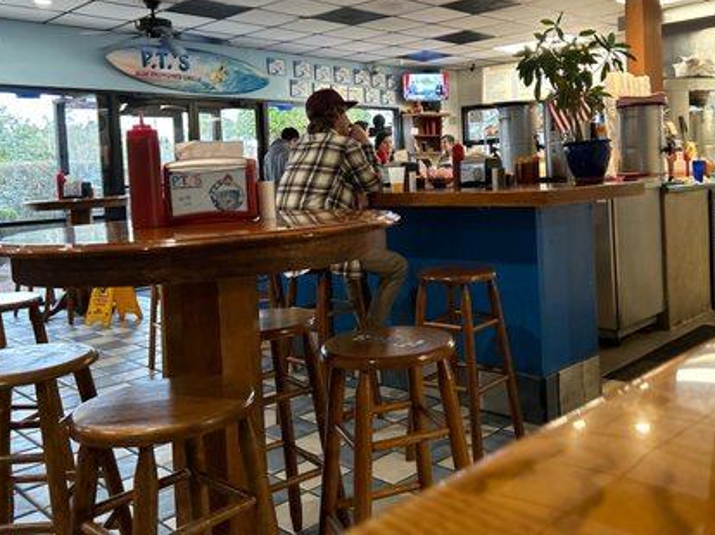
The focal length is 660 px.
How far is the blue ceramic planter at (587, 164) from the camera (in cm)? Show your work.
Endpoints: (564, 151), (611, 151)
Physical span ≈ 24.1 cm
Span in pixels = 611 − 564 = 47 px
Distance from the camera = focal length × physical span / span in pixels = 660 × 24.1 / 47 = 338.4 cm
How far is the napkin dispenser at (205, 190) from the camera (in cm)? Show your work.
Endpoints: (163, 191), (257, 186)
Physical span ≈ 26.5 cm
Span in pixels = √((257 − 163)² + (191 − 186)²) = 94 px
Distance from the camera = focal length × physical span / span in pixels = 660 × 26.5 / 94 = 186.1 cm
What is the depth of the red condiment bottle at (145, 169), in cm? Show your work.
Endpoints: (141, 120), (148, 229)
Physical span ≈ 30.6 cm
Span in pixels = √((148 − 141)² + (229 − 120)²) = 109 px
Distance from the camera = focal length × physical span / span in pixels = 660 × 30.6 / 109 = 185.3 cm
